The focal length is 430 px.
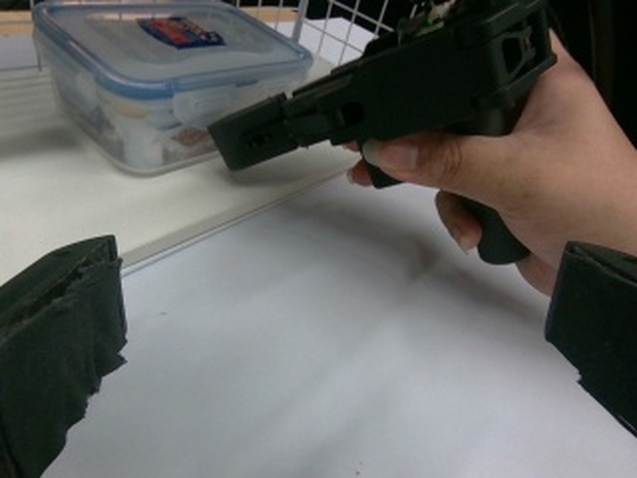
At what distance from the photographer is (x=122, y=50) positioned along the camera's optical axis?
0.614 ft

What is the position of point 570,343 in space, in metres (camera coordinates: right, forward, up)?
(0.049, 0.087, -0.020)

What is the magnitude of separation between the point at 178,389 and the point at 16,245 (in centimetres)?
8.3

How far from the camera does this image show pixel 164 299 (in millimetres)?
177

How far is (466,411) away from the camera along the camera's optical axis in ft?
0.593

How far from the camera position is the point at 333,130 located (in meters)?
0.170

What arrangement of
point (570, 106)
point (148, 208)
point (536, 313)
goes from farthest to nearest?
point (536, 313)
point (148, 208)
point (570, 106)

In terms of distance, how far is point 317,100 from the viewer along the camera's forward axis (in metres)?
0.167

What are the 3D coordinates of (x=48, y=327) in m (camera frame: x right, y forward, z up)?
(-0.041, 0.063, -0.014)

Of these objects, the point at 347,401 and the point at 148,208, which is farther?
the point at 148,208

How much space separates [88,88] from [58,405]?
16.0cm

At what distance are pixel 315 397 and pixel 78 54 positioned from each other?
173mm

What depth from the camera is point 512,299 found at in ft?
0.798

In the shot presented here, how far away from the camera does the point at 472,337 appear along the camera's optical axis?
0.213 meters

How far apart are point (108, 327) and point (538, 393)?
190 mm

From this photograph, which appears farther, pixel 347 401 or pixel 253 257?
pixel 253 257

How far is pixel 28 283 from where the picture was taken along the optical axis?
0.224 ft

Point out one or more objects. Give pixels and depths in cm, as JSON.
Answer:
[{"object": "container", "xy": [162, 68], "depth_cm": 18.6}]
